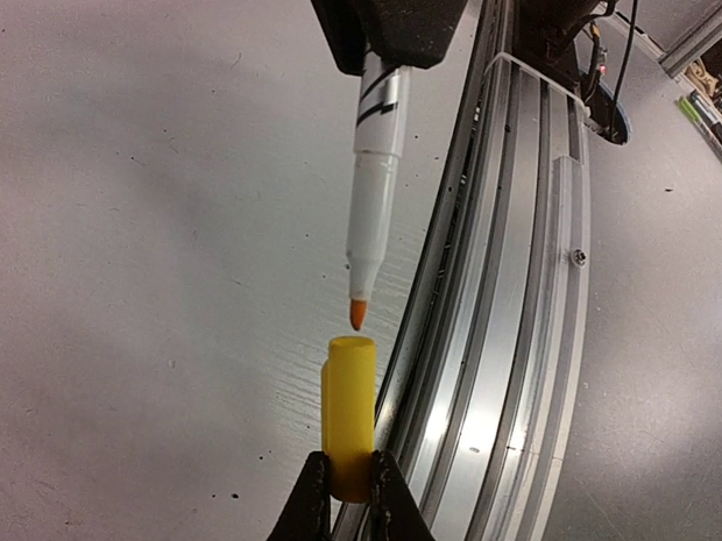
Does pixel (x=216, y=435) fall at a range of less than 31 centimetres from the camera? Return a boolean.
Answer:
True
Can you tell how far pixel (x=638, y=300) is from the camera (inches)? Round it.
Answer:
9 inches
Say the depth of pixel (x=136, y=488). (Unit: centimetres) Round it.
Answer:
14 centimetres
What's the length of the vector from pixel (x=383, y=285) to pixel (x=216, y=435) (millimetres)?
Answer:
108 millimetres
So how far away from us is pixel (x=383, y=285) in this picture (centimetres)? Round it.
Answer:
20 centimetres
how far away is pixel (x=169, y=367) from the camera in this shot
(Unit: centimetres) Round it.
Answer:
16 centimetres
